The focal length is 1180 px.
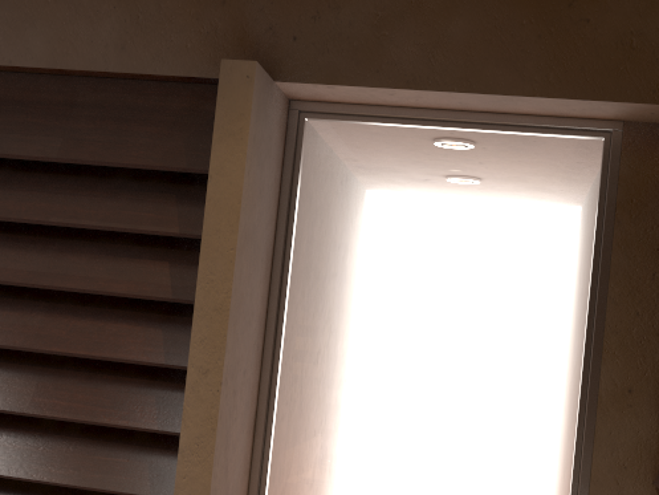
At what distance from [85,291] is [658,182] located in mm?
1706

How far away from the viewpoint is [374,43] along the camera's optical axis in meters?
3.42

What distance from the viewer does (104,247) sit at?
348 cm

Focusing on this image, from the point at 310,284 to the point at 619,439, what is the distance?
1.02 m

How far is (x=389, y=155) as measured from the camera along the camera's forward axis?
3.67 metres

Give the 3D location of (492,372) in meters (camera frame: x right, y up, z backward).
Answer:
(0.49, -0.37, -3.56)

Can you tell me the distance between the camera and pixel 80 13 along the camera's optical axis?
11.7 ft

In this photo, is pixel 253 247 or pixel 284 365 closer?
pixel 253 247

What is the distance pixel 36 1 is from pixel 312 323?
51.4 inches

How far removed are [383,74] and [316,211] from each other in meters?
0.51

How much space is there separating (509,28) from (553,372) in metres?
1.01

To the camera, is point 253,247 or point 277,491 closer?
point 253,247

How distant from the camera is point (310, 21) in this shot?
11.3 ft

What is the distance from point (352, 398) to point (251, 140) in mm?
900

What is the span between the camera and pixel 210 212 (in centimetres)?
319

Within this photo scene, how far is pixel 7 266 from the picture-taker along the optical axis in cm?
347

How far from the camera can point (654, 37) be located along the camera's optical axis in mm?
3306

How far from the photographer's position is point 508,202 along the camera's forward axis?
3.60 meters

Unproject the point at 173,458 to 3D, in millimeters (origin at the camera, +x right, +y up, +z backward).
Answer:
(-454, -612, -3380)

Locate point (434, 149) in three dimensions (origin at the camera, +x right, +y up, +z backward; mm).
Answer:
(320, 301, -3650)
